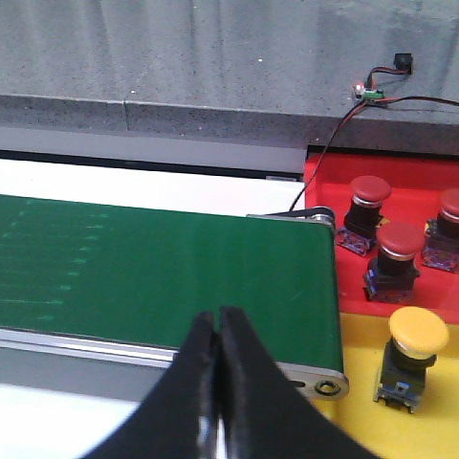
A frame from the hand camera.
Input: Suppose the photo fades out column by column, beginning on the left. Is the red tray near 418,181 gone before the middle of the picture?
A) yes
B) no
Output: B
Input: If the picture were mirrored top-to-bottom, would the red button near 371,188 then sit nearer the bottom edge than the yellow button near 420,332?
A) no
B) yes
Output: B
